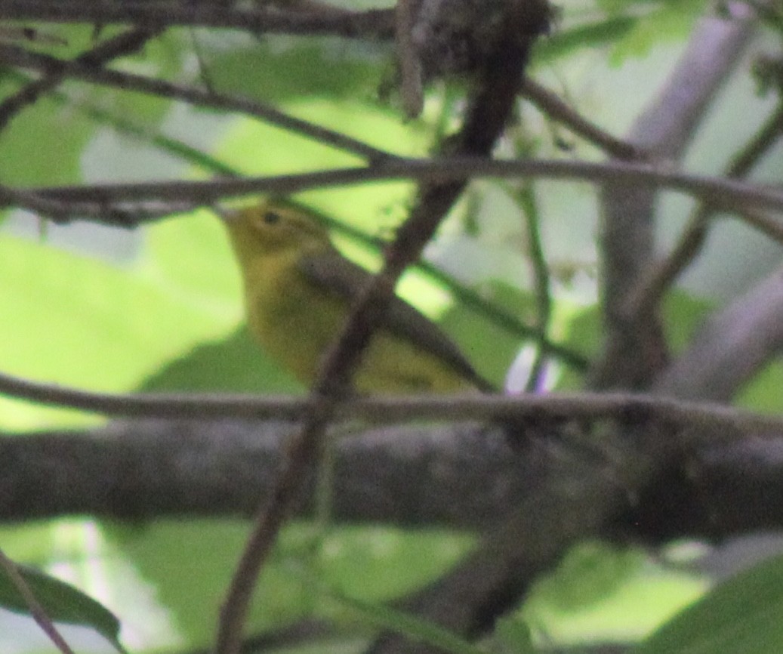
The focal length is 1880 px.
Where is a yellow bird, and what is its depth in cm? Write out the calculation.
Pixel: (322, 303)
Edges: (219, 212), (489, 388)
Size in the image = sqrt((489 - 219)^2 + (388 - 212)^2) = 322 px
Physical size: about 9.0 cm
Depth = focal length * physical size / size in the image = 1880 * 9.0 / 322 = 52.5 cm
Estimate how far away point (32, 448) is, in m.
0.439
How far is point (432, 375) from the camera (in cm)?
51.9
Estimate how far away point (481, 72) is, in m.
0.311
